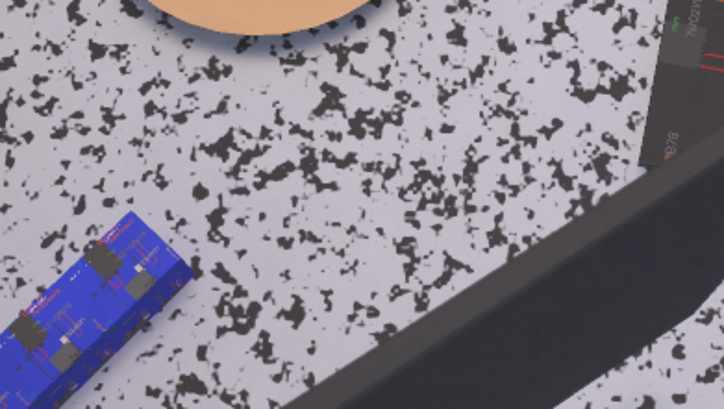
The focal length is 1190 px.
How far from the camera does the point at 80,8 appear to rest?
81.0cm

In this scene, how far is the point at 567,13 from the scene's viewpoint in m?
0.785

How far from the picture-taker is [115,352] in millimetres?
734

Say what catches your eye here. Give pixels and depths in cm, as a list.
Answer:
- box (49, 352): 69.8 cm

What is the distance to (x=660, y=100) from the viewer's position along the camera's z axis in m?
0.752
